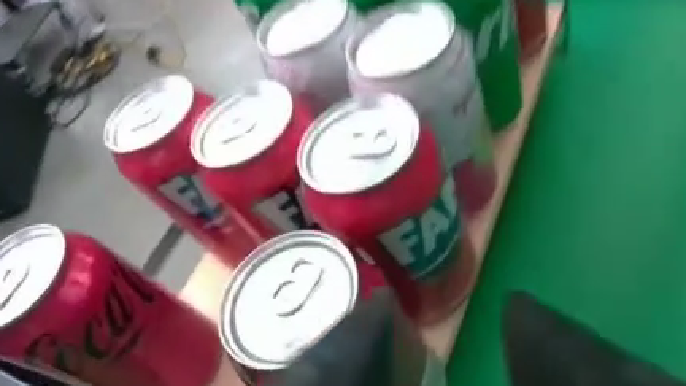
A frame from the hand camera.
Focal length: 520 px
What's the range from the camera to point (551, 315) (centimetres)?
Around 8.6 centimetres.
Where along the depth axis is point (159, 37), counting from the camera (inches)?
Around 103.1 inches.
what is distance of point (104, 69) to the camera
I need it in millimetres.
Around 2606 millimetres.
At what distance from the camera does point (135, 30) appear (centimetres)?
Around 275.8 centimetres.
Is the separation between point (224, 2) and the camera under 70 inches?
No.
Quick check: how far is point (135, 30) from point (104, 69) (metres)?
Around 0.289 metres.
